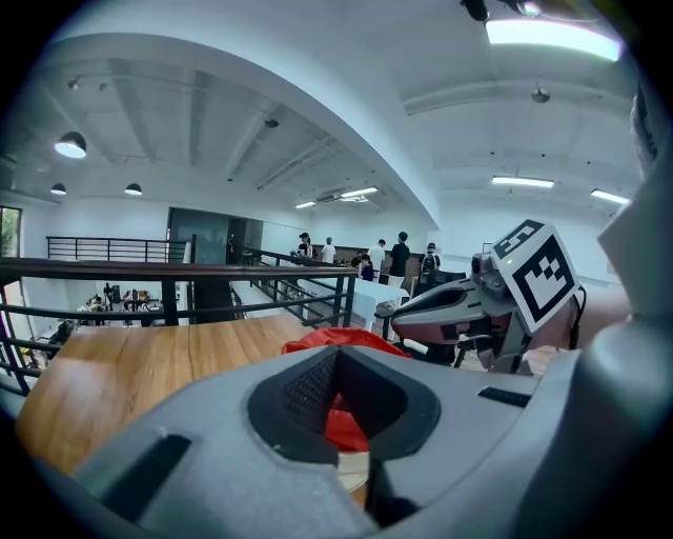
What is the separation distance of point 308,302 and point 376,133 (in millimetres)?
1772

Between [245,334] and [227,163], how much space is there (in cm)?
590.2

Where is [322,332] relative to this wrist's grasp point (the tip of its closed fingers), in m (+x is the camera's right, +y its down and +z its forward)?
(-0.029, 0.048, 0.128)

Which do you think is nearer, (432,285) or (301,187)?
(432,285)

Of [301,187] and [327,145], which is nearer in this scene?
[327,145]

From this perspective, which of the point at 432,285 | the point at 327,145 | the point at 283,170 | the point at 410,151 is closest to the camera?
the point at 432,285

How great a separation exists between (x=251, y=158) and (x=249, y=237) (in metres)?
3.321

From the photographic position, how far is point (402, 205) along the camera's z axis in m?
4.807

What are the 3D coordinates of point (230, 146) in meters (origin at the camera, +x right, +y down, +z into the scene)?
(-2.827, -3.245, 3.197)

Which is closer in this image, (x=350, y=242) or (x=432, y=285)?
(x=432, y=285)

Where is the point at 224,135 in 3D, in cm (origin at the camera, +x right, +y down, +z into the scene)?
(-269.8, -320.3, 269.9)

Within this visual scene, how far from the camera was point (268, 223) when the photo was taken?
634.9cm

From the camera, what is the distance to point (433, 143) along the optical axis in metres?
2.390

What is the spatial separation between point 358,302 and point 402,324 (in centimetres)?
151.9

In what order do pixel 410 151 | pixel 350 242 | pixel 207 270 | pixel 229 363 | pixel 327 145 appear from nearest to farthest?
pixel 229 363, pixel 207 270, pixel 410 151, pixel 327 145, pixel 350 242

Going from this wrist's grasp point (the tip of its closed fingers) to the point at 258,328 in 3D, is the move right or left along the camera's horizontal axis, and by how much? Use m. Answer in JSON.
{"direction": "left", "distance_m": 0.356}

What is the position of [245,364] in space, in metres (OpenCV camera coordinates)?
(-0.284, 0.306, 0.414)

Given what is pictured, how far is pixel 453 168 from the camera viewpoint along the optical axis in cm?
273.9

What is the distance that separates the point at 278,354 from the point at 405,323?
50.8 cm

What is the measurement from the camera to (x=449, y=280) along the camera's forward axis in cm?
126.9

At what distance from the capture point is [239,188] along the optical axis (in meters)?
5.267

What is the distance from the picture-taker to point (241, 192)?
5.357 m

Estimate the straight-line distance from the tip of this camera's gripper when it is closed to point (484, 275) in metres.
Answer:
0.157

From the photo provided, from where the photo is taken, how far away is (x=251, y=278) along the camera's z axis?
80.8cm

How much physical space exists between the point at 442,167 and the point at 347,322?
3834mm

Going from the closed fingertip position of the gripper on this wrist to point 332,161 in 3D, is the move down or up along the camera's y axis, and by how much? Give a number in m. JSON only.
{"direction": "up", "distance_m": 2.745}

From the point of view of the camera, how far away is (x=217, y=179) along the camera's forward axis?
4578 mm
